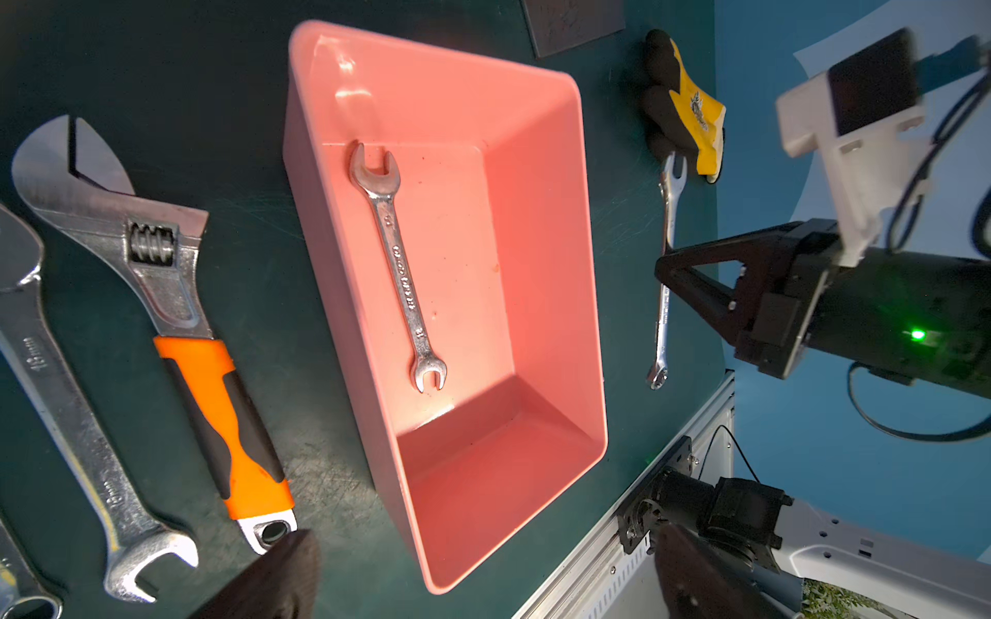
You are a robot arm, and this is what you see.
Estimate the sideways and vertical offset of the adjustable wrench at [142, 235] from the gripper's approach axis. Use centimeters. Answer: 14.8 left, 5.3 up
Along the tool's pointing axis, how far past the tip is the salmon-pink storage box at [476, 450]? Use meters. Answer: 0.143
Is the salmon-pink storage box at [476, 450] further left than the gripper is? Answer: yes
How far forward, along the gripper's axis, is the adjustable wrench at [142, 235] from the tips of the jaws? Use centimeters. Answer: 8.5
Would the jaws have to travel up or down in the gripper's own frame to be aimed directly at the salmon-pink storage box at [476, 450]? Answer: down
